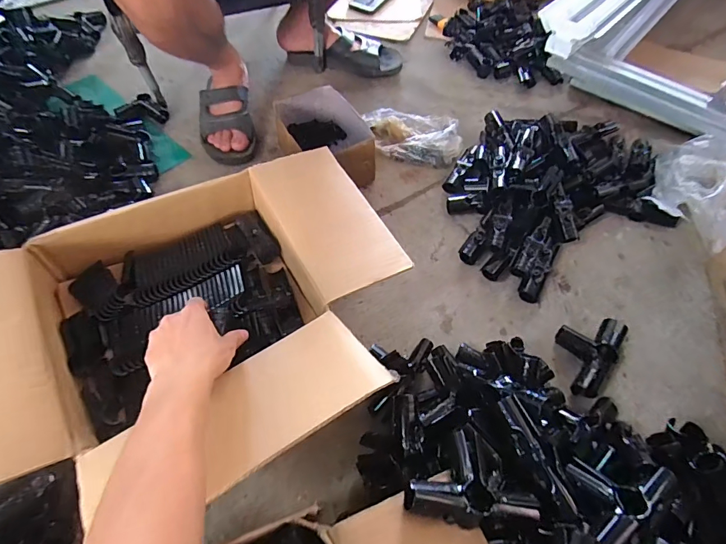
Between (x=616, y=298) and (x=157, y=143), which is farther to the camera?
(x=157, y=143)

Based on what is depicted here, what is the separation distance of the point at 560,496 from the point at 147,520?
0.398 meters

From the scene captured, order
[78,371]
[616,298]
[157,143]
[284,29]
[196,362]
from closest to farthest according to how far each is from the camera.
[196,362]
[78,371]
[616,298]
[157,143]
[284,29]

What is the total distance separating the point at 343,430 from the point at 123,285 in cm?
37.1

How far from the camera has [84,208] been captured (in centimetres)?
71.1

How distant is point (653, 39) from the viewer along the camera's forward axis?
4.251 feet

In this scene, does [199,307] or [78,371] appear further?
[78,371]

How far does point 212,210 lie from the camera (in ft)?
2.200

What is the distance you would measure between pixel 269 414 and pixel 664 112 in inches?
38.72

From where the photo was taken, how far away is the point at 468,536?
403mm

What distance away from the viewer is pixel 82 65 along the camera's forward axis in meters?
1.033

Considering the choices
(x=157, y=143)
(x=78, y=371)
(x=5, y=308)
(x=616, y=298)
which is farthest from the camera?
(x=157, y=143)

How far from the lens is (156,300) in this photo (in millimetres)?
592

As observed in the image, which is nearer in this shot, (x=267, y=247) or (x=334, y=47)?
(x=267, y=247)

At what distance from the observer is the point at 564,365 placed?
0.632 meters

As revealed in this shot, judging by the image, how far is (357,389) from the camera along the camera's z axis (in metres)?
0.424

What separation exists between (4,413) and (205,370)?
214 mm

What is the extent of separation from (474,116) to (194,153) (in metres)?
0.643

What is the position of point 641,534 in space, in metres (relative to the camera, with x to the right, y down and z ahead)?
(0.269, 0.254, 0.406)

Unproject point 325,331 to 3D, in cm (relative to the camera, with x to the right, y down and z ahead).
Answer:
(-4.5, 7.0, 49.4)

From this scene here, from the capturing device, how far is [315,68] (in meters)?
1.042

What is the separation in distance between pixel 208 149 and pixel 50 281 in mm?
410

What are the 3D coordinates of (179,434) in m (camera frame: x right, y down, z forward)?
(-0.137, 0.121, 0.314)
